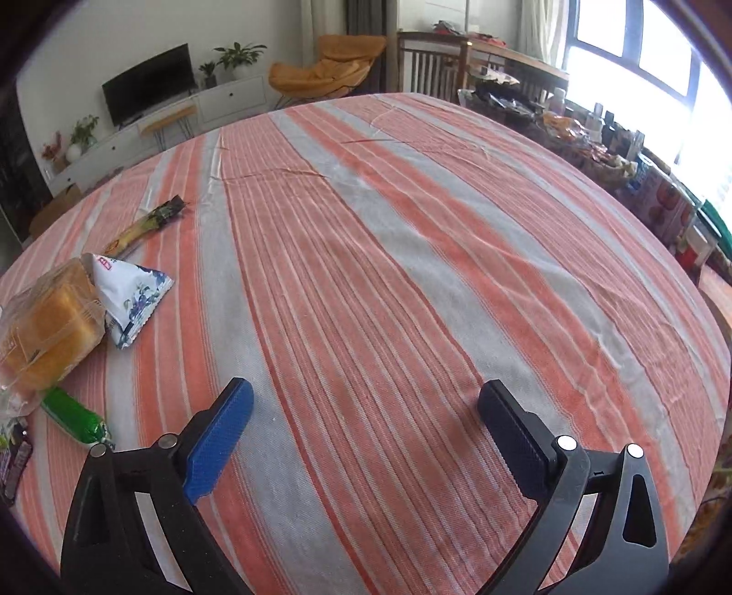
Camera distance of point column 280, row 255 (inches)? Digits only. 7
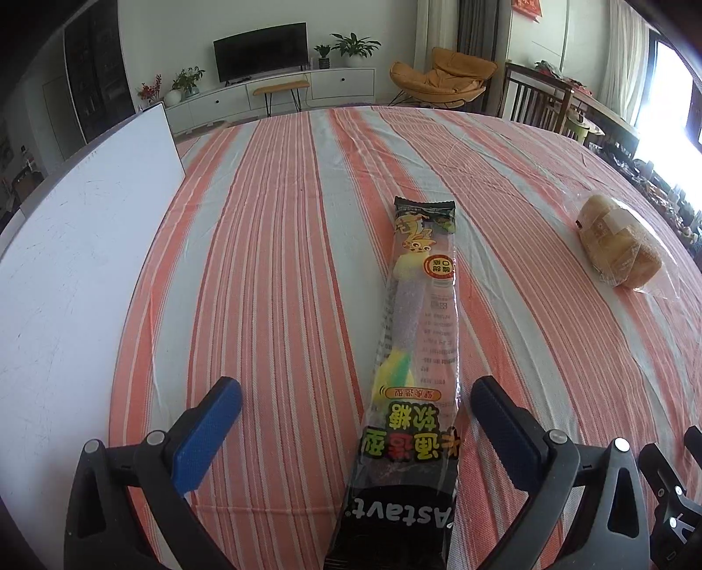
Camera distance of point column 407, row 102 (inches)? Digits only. 69
